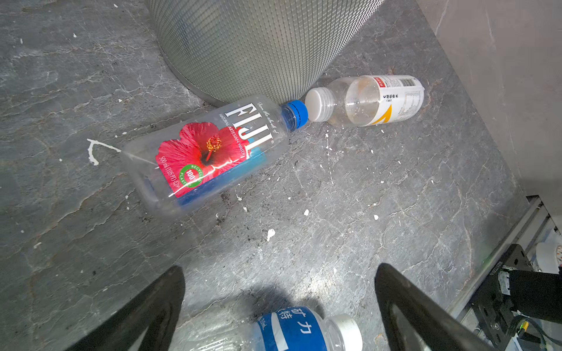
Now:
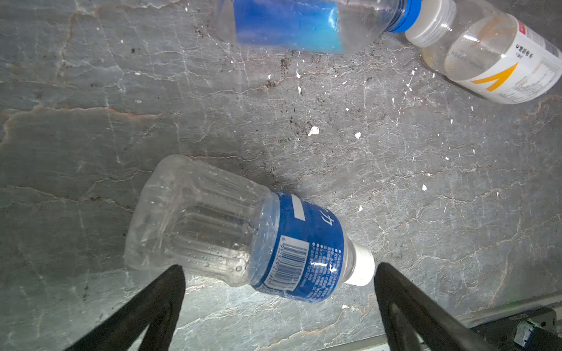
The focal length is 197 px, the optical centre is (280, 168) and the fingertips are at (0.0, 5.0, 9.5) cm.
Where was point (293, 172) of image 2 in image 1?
[268, 279]
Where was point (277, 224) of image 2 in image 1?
out of view
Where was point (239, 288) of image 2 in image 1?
out of view
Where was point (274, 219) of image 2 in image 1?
out of view
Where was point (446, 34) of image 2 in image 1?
[335, 107]
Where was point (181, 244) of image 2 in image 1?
out of view
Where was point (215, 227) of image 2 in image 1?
out of view
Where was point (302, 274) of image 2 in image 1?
out of view
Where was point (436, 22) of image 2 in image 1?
[323, 106]
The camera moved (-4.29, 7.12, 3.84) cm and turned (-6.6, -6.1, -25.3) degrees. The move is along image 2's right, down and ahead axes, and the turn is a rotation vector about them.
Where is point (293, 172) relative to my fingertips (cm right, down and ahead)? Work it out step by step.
Same point in image 1: (268, 279)
Lens distortion: small, but non-square pixels can throw off triangulation
Estimated depth: about 18.0 cm
Right of the camera = (x - centre x) * depth / focal length = (293 - 280) * 18.0 / 197 = 1.2 cm
Down from the camera = (y - centre y) * depth / focal length = (172 - 168) * 18.0 / 197 = 0.4 cm
Offset = (right, down, depth) - fingertips = (1.2, 0.4, 18.0) - (0.0, 5.0, 9.5) = (1.2, -4.6, 8.5) cm
Between the fingers? no
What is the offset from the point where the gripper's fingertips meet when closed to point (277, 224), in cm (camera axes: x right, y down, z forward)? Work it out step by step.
Same point in image 1: out of view, so can't triangulate
Estimated depth: about 11.3 cm
Right of the camera: about -0.2 cm
Down from the camera: about 3.0 cm
Offset = (right, down, depth) - fingertips = (-0.2, 3.0, 11.3) - (0.0, 5.0, 9.5) = (-0.2, -2.0, 1.8) cm
Between the fingers? no
